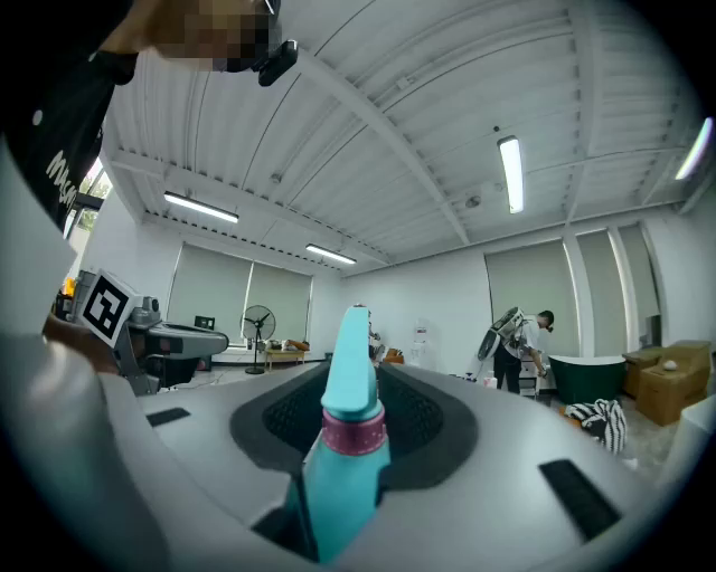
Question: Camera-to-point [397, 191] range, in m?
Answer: 2.0

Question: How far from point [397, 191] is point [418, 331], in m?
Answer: 2.4

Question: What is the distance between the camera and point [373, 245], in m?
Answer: 3.6

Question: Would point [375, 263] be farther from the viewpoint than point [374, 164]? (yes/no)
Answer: Yes.

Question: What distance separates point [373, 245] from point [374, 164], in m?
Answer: 2.0

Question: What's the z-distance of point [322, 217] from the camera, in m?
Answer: 2.7

